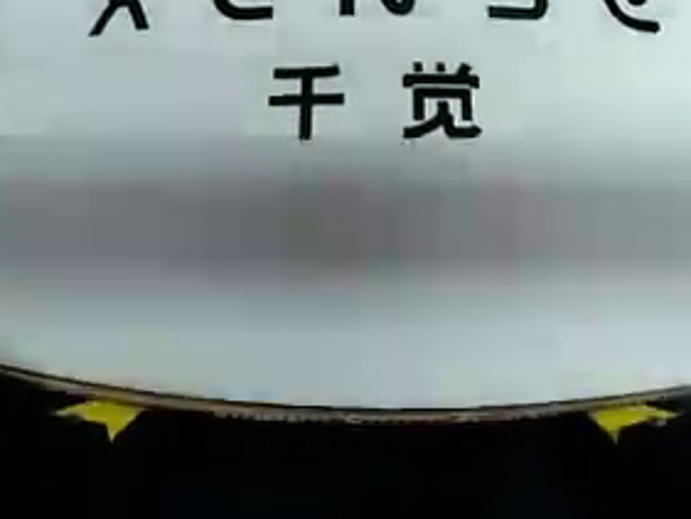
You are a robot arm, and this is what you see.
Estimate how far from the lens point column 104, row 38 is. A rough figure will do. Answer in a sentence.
That's 9 cm.

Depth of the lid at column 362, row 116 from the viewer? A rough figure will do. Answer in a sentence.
I'd say 8 cm.

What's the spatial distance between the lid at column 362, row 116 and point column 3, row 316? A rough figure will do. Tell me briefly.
About 8 cm apart.

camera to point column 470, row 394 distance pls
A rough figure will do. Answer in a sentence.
I'd say 8 cm.

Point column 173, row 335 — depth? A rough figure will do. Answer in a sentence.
The depth is 9 cm.

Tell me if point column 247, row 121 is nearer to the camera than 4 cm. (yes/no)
no

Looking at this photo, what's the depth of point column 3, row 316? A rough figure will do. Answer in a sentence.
I'd say 9 cm.

